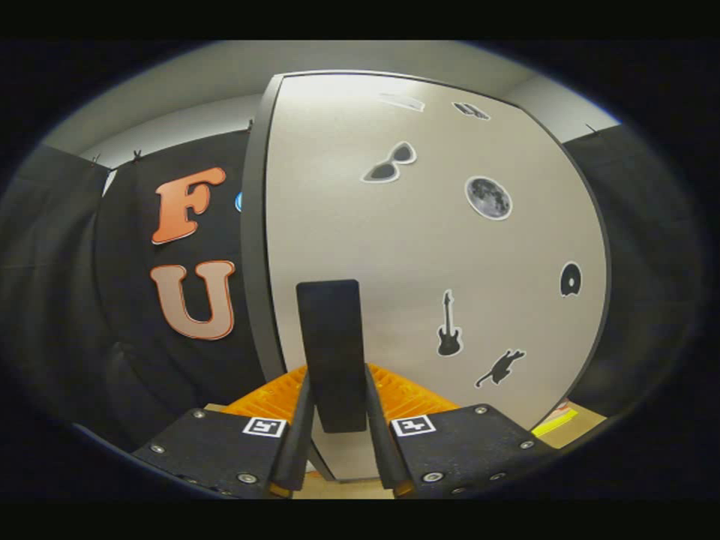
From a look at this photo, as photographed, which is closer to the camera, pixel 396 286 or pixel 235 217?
pixel 396 286

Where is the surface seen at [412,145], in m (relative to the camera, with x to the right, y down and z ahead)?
(0.045, -0.114, 0.149)

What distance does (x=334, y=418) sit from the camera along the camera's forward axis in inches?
4.65

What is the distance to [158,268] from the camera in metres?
0.512

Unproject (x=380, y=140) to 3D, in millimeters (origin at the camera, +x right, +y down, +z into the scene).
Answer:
(20, -115, 147)

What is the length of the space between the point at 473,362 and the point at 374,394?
0.111 meters

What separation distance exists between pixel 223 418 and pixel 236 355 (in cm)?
67.7

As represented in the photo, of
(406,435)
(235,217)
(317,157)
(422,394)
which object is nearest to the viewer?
(406,435)

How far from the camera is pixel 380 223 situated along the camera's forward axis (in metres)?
0.150

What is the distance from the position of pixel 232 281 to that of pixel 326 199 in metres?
0.564

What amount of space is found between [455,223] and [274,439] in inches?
7.02

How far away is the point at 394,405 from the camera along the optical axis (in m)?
0.089

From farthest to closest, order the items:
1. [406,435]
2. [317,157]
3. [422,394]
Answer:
[317,157] → [422,394] → [406,435]

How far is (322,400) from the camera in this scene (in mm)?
116

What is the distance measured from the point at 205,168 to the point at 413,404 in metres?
0.869

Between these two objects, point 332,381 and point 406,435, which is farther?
point 332,381

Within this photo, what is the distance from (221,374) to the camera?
23.18 inches

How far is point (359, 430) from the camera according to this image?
0.397 ft

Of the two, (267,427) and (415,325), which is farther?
(415,325)

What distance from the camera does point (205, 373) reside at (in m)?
0.574

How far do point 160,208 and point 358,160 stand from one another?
2.536ft

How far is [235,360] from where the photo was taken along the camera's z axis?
59.7 centimetres

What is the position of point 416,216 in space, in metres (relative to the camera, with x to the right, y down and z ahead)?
(0.040, -0.043, 0.152)
